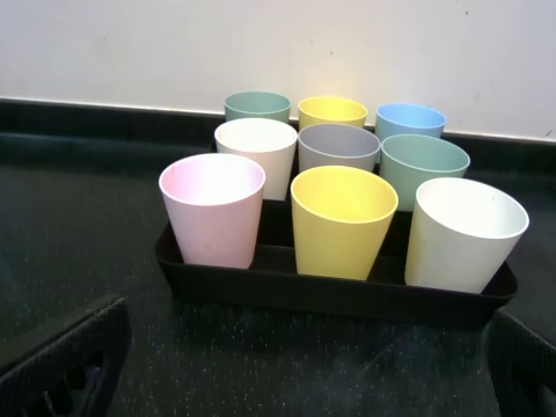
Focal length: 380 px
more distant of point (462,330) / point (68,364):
point (462,330)
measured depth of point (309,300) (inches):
10.7
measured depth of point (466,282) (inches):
9.8
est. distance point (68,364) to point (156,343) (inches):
7.8
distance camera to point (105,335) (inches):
3.5
